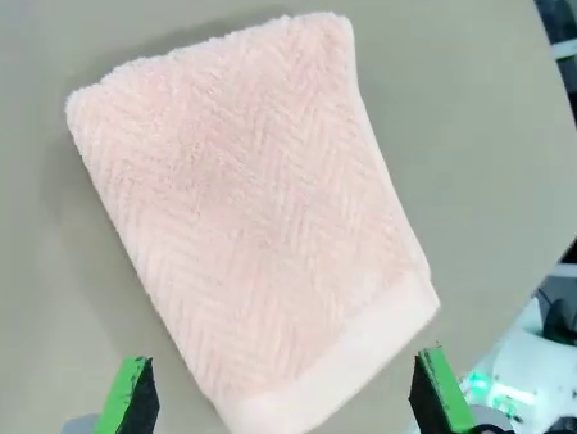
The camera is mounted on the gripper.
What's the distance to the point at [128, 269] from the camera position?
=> Estimated at 11.4 inches.
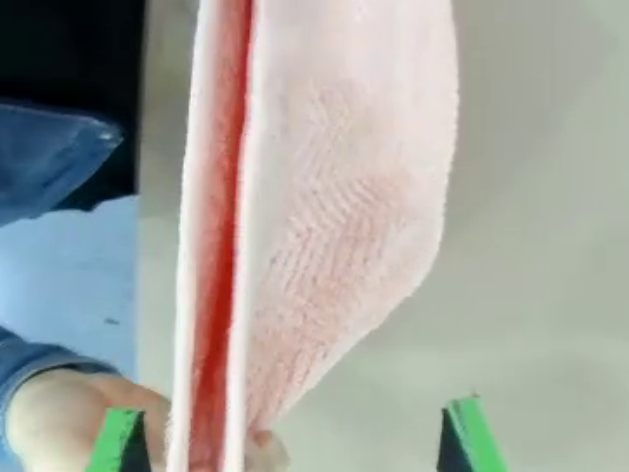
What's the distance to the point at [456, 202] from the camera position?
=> Estimated at 22.0 inches.
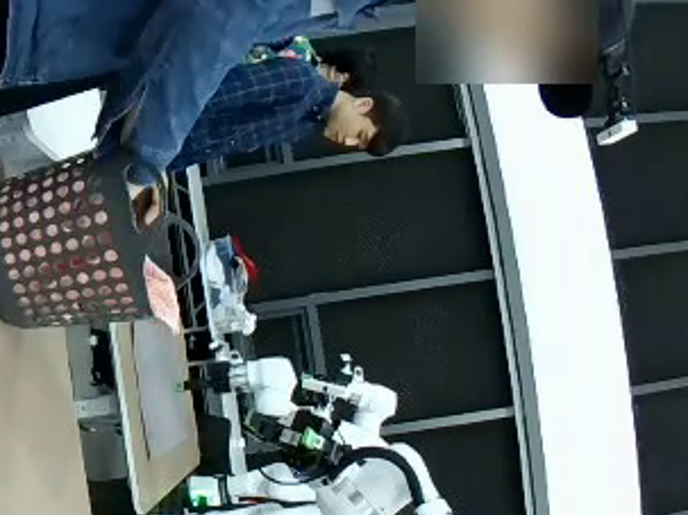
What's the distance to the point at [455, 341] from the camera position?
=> Estimated at 186.8 inches.
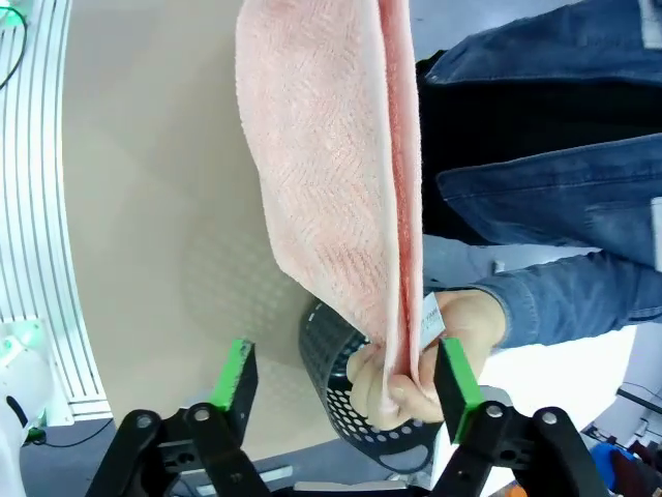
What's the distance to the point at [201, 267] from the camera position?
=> Estimated at 21.6 inches.
